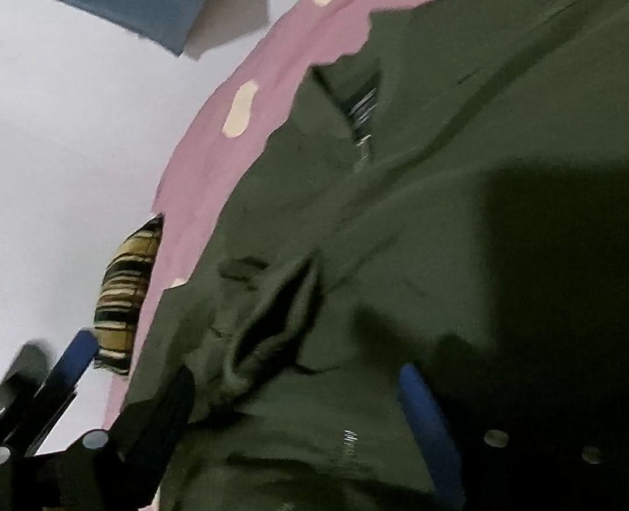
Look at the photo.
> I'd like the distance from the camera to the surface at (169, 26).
Approximately 0.644m.
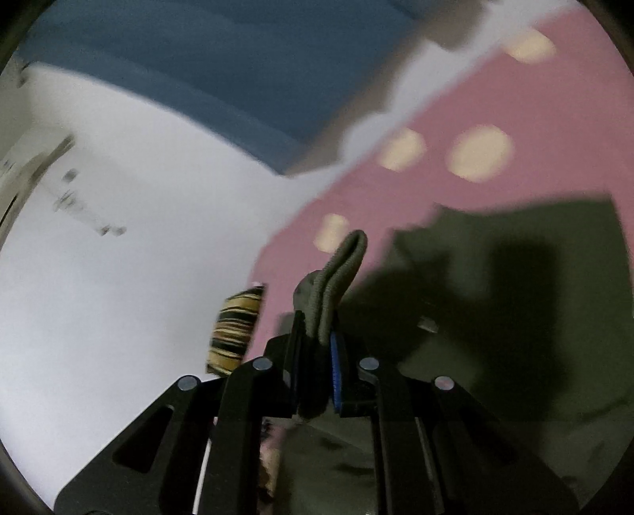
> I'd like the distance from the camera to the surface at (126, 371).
Approximately 0.811m.
